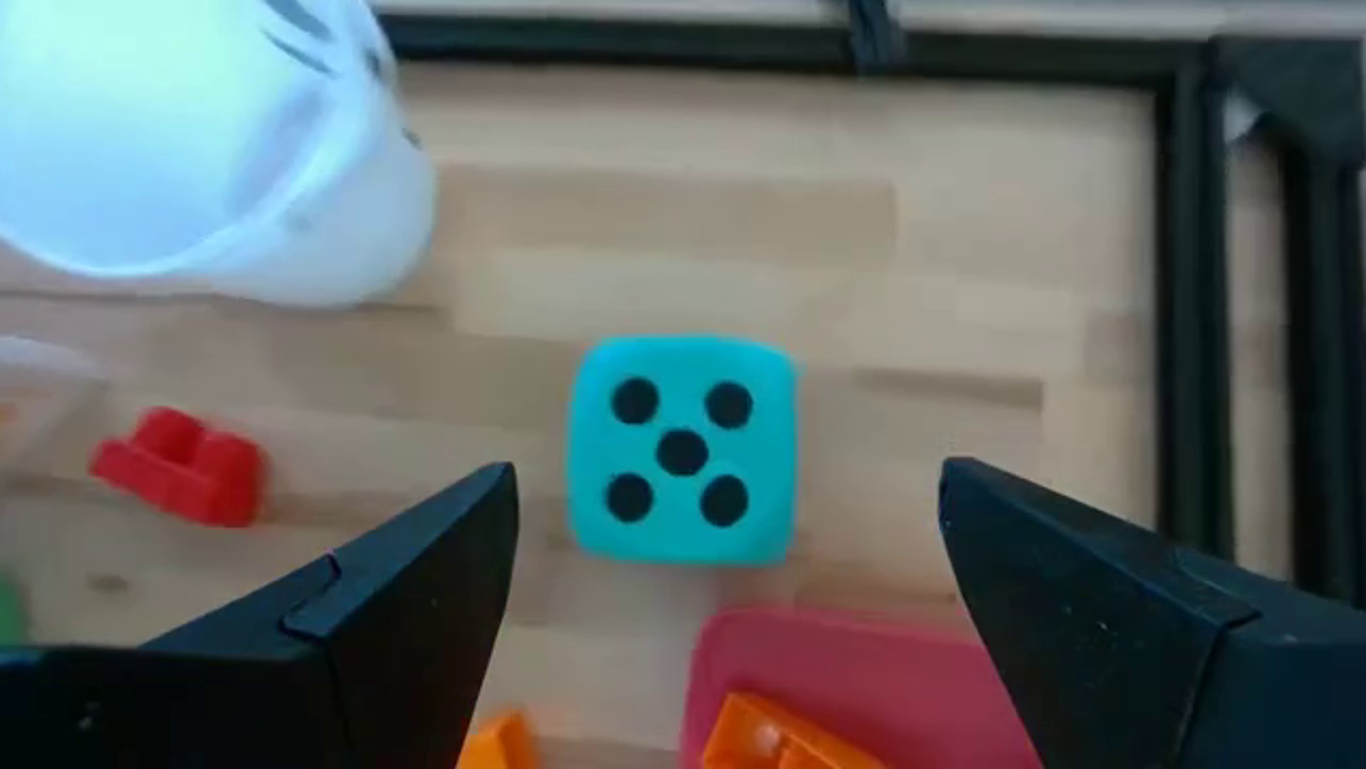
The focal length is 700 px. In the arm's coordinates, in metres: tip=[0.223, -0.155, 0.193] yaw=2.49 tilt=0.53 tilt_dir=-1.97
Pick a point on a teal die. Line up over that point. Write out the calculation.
Teal die: at (681, 453)
Where the gripper would land: (767, 491)
Offset right in the image ≈ -0.029 m
Offset up in the image ≈ 0.012 m
Image right, in the arm's axes = (cos(yaw), sin(yaw)) = (cos(2.49), sin(2.49)) = (-0.795, 0.606)
Image up, in the arm's axes = (-sin(yaw), cos(yaw)) = (-0.606, -0.795)
Move = offset right · image right + offset up · image up = -0.029 · (-0.795, 0.606) + 0.012 · (-0.606, -0.795) = (0.016, -0.027) m
New position = tip + move = (0.223, -0.155) + (0.016, -0.027) = (0.239, -0.182) m
Distance to move = √(0.016² + (-0.027)²) = 0.031 m
Lined up to begin with (within 0.02 m)? 0.031 ≥ 0.02, so no
